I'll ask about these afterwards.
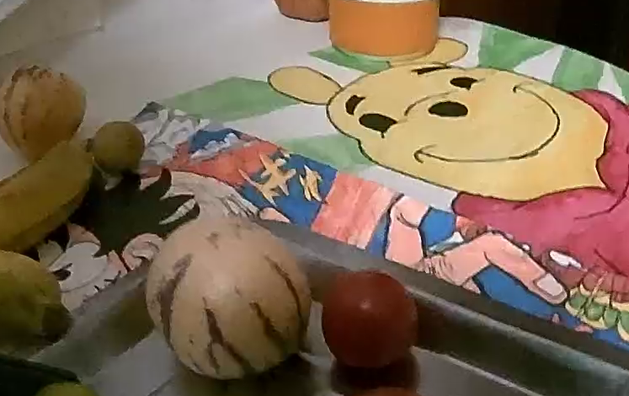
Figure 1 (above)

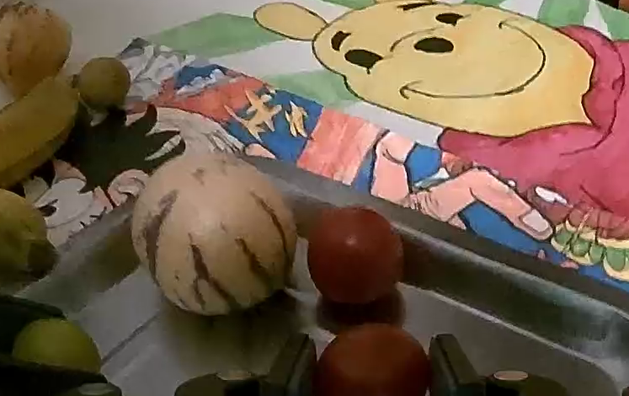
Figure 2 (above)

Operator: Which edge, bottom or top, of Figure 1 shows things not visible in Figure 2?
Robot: top
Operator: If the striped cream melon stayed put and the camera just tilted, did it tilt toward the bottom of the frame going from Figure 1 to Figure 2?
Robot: yes
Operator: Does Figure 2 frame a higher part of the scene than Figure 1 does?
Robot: no
